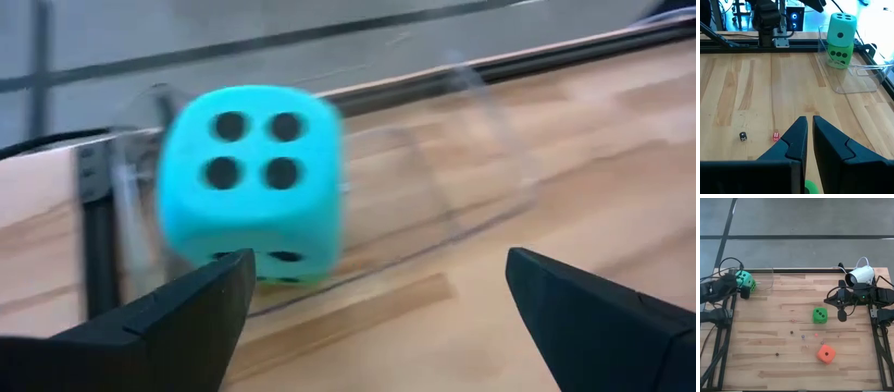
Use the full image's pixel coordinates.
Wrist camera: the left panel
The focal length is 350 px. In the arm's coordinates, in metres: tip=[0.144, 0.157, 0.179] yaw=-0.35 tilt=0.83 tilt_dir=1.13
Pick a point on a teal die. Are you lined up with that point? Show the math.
Teal die: at (250, 178)
Going straight down, the gripper lands at: (342, 334)
Offset right in the image: about -0.053 m
Offset up in the image: about 0.050 m
Image right, in the arm's axes = (cos(yaw), sin(yaw)) = (cos(-0.35), sin(-0.35)) = (0.939, -0.343)
Image up, in the arm's axes = (-sin(yaw), cos(yaw)) = (0.343, 0.939)
Move = offset right * image right + offset up * image up = -0.053 * (0.939, -0.343) + 0.050 * (0.343, 0.939) = (-0.033, 0.065) m
Target = tip + move = (0.144, 0.157) + (-0.033, 0.065) = (0.111, 0.222) m
Length of the move = sqrt((-0.033)^2 + 0.065^2) = 0.073 m
Lined up (within 0.02 m)? 0.073 >= 0.02, so no
